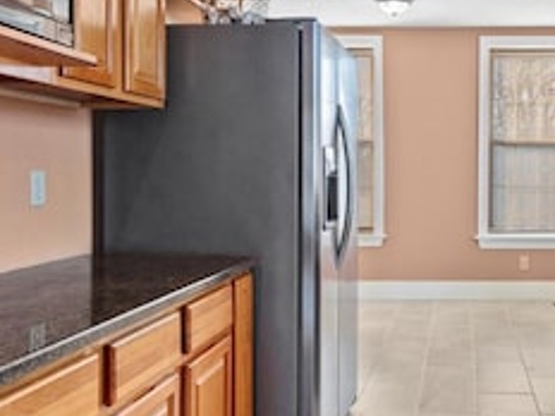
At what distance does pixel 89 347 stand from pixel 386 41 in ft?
17.0

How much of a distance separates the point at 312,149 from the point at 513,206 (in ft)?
13.0

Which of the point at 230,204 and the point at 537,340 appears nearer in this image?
the point at 230,204

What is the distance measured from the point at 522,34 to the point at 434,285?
8.06ft

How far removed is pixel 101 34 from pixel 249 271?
100cm

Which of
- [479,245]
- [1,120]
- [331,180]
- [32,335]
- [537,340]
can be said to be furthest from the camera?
[479,245]

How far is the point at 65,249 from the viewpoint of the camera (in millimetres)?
2778

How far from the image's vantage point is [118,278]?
7.53 feet

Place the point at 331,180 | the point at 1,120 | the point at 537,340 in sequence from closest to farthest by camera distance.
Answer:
the point at 1,120 → the point at 331,180 → the point at 537,340

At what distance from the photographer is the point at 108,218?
2.94 metres

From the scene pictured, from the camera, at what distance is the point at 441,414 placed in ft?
11.3

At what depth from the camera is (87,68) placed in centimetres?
217

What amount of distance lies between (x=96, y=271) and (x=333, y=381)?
1133 mm

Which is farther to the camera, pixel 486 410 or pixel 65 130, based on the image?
pixel 486 410

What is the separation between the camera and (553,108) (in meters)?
5.99

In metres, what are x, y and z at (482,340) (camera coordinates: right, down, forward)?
(1.46, 0.94, 4.79)

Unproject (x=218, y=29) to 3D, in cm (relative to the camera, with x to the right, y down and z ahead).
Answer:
(-20, -70, 279)

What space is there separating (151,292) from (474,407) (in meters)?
2.14

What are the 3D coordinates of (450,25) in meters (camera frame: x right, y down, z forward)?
(1.56, -1.65, 6.01)

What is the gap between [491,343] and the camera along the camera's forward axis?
4.72 metres

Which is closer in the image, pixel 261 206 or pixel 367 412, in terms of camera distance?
pixel 261 206

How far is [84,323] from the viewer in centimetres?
167

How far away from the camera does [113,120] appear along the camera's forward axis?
9.62ft
